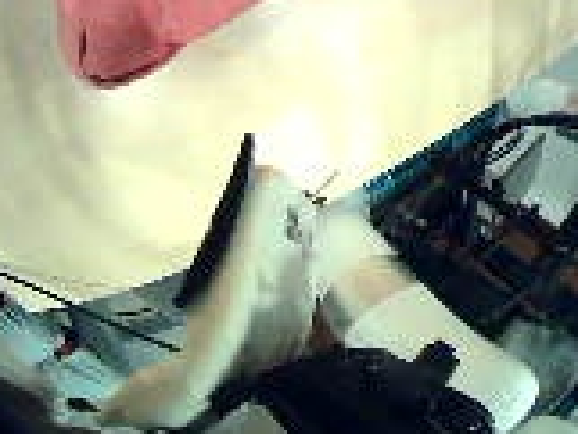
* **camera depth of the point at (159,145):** 7.8 inches
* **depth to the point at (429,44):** 7.9 inches
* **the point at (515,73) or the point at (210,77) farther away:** the point at (515,73)
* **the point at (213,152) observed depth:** 8.5 inches
